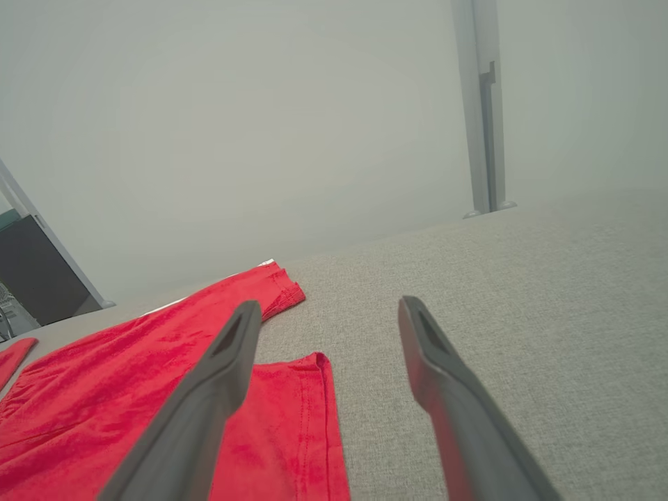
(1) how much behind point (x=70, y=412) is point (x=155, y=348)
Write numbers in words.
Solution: Five centimetres.
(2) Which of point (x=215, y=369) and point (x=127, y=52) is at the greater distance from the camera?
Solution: Point (x=127, y=52).
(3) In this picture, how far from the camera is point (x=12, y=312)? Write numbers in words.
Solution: One hundred four centimetres.
